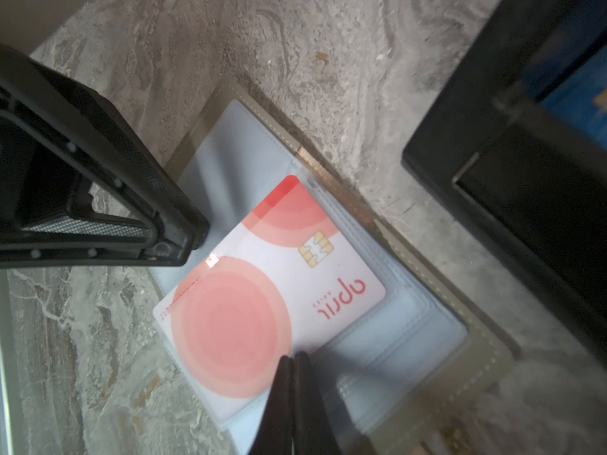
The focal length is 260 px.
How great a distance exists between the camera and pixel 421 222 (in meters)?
0.097

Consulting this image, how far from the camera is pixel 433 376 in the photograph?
0.275 ft

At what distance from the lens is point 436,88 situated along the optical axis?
10.2cm

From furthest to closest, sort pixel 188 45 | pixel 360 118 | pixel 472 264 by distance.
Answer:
pixel 188 45 > pixel 360 118 > pixel 472 264

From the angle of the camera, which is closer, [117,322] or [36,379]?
[117,322]

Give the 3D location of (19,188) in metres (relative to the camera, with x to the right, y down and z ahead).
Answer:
(-0.100, -0.013, 0.084)

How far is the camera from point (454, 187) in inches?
2.55

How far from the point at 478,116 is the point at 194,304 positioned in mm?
111

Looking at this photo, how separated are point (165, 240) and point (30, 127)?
4.9 centimetres

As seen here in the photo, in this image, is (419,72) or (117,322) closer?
(419,72)

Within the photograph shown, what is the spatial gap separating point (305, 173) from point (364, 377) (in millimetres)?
76

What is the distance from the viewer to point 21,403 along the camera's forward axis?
0.552 ft

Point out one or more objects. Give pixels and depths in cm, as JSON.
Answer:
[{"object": "pale card", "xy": [258, 315], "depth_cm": 10.0}]

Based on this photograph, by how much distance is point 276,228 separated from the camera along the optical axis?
99mm

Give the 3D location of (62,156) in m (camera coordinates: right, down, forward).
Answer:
(-0.074, -0.021, 0.074)

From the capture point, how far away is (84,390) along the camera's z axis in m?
0.148

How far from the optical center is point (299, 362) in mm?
86

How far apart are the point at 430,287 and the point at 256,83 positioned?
0.122m
